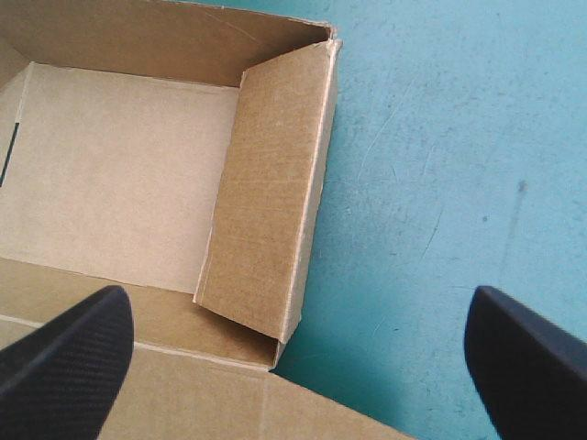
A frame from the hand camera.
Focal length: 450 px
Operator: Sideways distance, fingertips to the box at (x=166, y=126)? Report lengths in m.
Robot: Left 0.111 m.
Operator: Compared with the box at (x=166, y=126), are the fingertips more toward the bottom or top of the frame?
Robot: Bottom.
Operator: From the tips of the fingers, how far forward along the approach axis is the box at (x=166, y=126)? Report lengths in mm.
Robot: About 287 mm.
